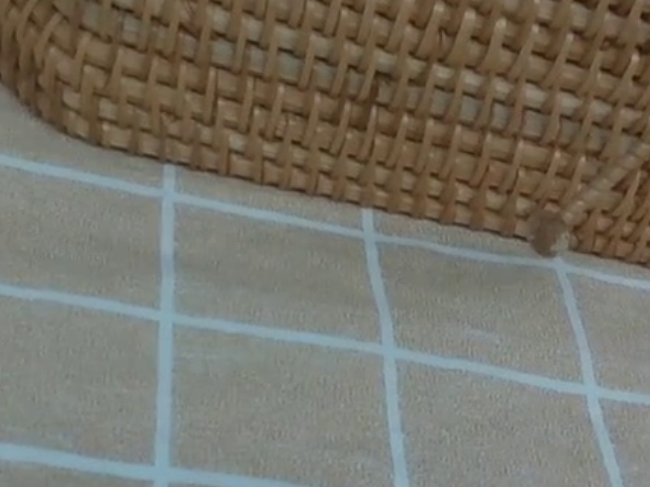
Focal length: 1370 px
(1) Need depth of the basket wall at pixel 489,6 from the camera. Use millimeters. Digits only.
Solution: 286
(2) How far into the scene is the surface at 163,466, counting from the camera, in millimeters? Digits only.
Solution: 248
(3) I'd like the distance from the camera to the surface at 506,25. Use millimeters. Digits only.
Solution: 289
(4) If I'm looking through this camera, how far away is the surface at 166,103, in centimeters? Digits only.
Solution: 29.8
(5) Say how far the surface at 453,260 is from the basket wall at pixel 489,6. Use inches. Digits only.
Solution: 2.4
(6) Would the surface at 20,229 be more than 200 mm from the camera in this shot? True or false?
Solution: True
